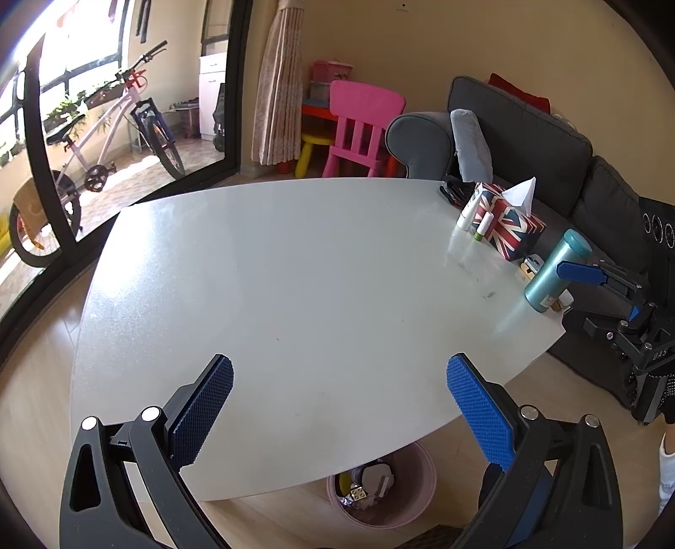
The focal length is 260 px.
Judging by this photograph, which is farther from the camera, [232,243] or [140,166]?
[140,166]

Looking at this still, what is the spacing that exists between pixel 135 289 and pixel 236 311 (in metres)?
0.170

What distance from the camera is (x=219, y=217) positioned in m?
0.420

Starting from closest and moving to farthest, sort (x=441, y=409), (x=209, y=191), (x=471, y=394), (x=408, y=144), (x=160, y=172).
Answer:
(x=471, y=394) → (x=441, y=409) → (x=209, y=191) → (x=408, y=144) → (x=160, y=172)

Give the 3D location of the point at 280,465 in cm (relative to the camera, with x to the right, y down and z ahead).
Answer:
(-5.6, 16.5, 19.4)

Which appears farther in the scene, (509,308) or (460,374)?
(509,308)

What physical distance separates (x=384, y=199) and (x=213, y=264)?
0.383m

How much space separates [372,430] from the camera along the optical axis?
0.755 feet

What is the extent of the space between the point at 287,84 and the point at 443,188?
3.359ft

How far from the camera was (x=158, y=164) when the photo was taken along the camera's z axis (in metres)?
1.487

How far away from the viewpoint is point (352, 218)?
0.474 m

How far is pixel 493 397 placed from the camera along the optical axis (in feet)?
0.246

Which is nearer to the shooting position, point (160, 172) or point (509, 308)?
point (509, 308)

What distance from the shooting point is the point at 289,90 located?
1.046 metres

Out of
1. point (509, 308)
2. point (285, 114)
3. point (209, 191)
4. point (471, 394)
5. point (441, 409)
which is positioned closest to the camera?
point (471, 394)

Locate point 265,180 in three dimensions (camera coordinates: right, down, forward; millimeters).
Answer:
(-458, -635, 1429)

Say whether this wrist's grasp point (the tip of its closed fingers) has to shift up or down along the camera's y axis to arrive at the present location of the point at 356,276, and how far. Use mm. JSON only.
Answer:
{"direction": "up", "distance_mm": 49}

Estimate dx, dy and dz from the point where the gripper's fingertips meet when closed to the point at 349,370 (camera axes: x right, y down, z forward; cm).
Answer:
(0.9, 5.7, 14.3)

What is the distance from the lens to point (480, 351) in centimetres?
31.3

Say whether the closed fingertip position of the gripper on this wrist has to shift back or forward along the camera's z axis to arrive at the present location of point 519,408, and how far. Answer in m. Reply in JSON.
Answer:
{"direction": "back", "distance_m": 0.063}

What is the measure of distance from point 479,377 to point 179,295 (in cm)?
34.2

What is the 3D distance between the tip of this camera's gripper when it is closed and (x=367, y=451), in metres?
0.153

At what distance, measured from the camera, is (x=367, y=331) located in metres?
0.311

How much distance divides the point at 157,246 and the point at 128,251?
62 millimetres

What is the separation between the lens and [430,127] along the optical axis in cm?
66.1

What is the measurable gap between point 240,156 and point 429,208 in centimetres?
133.6

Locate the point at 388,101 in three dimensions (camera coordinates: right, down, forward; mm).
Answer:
(207, -807, 916)
